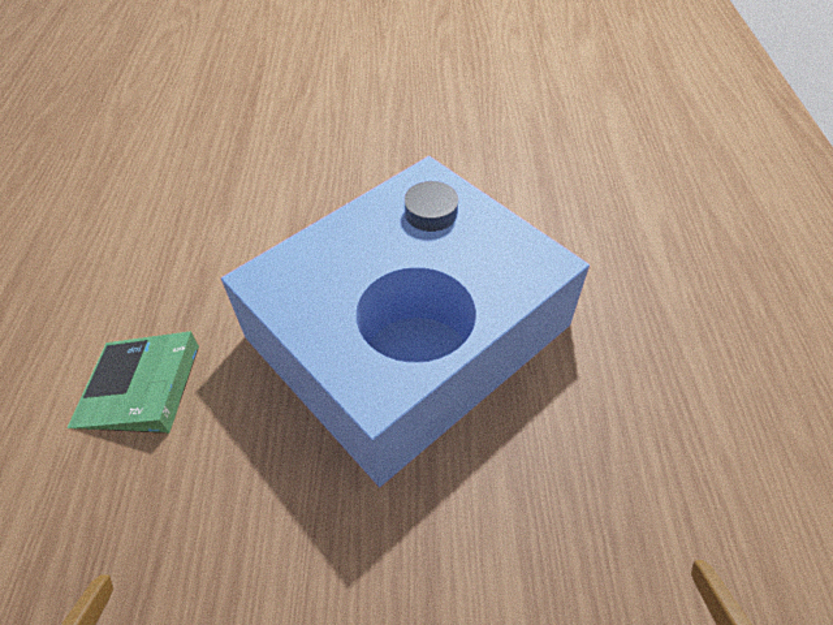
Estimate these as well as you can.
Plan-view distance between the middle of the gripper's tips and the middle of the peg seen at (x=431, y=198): 0.190m
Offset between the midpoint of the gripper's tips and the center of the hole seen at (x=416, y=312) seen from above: 0.128m
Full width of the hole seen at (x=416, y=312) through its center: 0.052m
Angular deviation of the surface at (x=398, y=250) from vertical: 90 deg
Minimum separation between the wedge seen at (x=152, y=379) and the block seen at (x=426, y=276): 0.023m
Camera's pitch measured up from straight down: 38 deg
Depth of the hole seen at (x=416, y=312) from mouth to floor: 0.038m
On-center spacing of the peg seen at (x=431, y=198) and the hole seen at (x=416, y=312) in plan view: 0.062m
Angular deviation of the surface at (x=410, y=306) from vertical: 0 deg
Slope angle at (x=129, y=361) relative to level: 15 deg
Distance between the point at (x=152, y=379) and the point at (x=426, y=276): 0.136m
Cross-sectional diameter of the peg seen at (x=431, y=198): 0.026m
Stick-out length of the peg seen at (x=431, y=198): 0.009m
